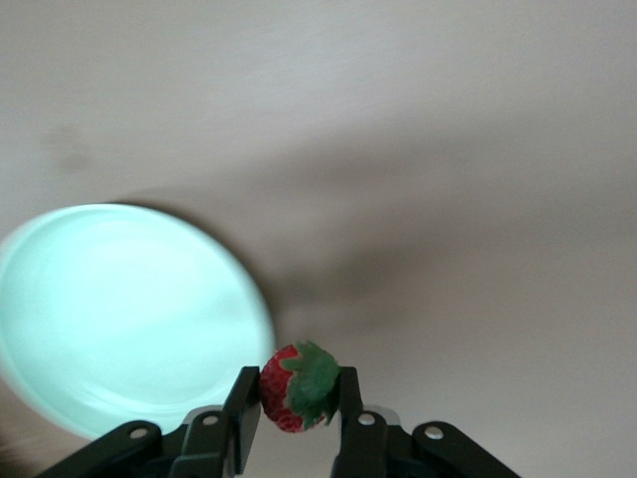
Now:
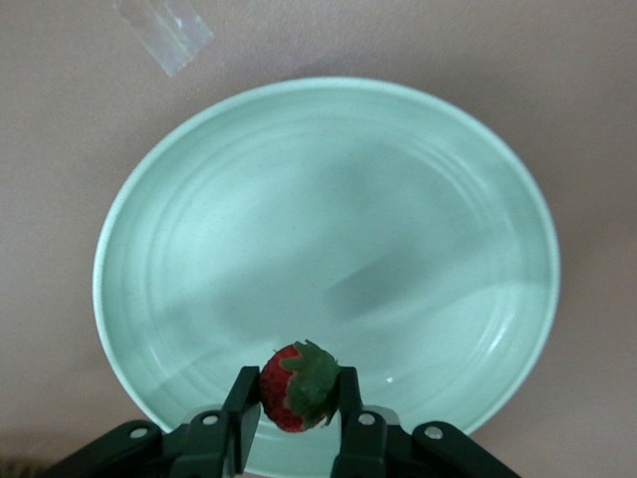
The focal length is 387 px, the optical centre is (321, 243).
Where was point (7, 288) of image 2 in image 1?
out of view
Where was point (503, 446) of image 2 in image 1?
[265, 457]
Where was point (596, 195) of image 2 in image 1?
[320, 298]
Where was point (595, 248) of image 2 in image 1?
[322, 331]
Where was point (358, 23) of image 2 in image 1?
[174, 172]
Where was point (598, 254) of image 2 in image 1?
[324, 336]
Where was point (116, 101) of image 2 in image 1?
[32, 181]
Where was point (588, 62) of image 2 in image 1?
[309, 220]
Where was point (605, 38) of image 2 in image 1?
[318, 209]
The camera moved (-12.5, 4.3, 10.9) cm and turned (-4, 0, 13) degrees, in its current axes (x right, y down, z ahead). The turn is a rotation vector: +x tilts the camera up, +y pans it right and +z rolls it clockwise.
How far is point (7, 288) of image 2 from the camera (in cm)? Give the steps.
Match in image 1: out of view, so can't triangulate
Estimated depth ≈ 18.5 cm
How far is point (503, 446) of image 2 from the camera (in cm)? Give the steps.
Match in image 1: (265, 457)
Lens distortion: small
Without the rotation = (265, 457) rotated by (4, 0, -13) degrees = (312, 430)
Shift in x = 312 - 503 = -191 px
Pixels from centre = 312 - 321 = -9 px
Depth = (focal length · move right - pixels from centre · move ahead) / shift = (387 · (-12.5) - (-9) · 10.9) / (-191) = (-4837.5 - (-98.1)) / (-191) = -4739.4 / (-191) = 24.8 cm
